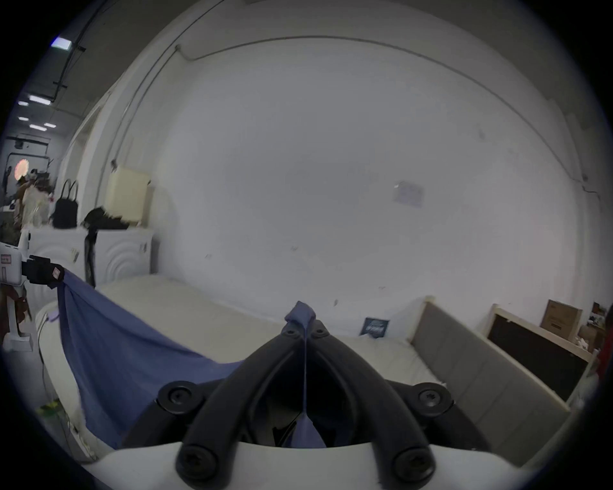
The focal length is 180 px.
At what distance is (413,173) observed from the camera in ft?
3.55

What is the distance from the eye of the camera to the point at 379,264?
3.687 ft

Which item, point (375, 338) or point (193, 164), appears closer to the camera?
point (375, 338)

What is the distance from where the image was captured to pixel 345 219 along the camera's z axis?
114.3 centimetres

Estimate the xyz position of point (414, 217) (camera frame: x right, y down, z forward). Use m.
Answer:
(0.731, -0.188, 1.090)

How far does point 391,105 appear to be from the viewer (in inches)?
42.33

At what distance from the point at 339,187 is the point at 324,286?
65.4 cm

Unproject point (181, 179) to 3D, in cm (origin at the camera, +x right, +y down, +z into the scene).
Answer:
(-109.0, -57.1, 129.0)

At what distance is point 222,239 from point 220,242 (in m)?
0.03

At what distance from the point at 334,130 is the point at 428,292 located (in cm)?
134.2

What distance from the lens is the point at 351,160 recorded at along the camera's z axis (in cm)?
112.8

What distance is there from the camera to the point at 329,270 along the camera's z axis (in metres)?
1.16

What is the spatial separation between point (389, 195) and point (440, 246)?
527 mm

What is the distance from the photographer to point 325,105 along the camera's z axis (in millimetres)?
1133

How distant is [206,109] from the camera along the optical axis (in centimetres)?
125.9

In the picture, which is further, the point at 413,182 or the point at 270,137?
the point at 270,137

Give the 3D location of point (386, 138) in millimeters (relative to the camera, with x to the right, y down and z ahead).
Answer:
(577, -767, 1094)

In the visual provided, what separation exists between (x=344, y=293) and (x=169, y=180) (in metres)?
1.77

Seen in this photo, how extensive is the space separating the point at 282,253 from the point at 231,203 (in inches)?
20.63

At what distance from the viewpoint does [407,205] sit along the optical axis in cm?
109.4
